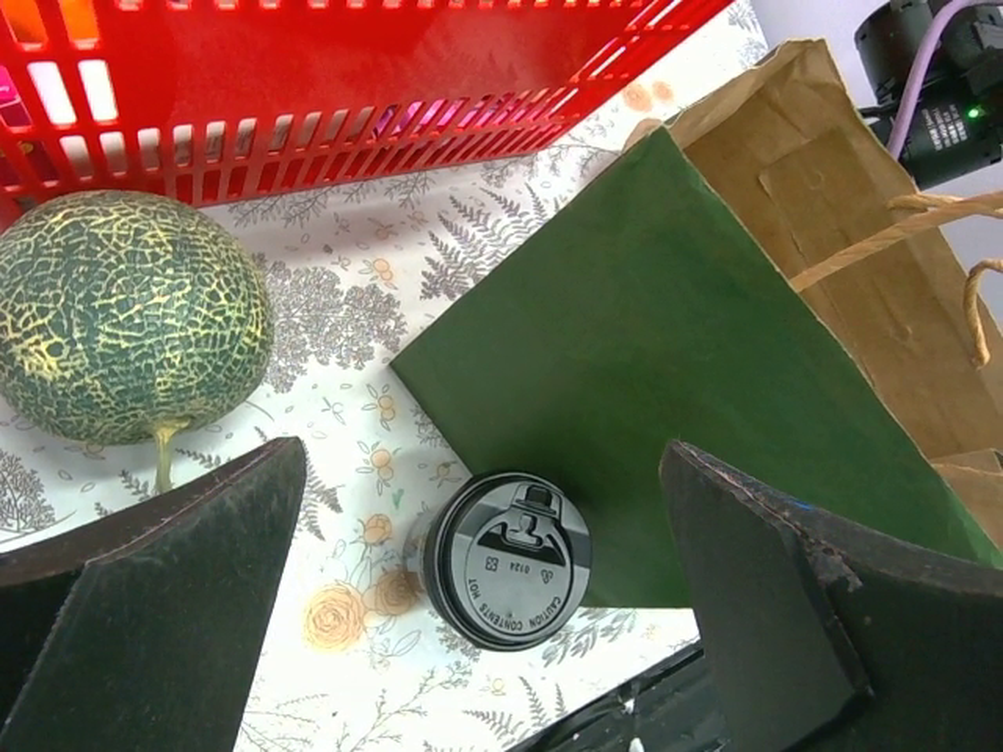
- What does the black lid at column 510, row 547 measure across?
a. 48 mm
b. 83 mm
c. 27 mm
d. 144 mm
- b
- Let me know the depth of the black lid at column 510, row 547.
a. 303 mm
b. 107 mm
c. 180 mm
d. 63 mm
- a
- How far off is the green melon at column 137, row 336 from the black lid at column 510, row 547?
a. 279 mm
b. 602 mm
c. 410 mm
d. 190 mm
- d
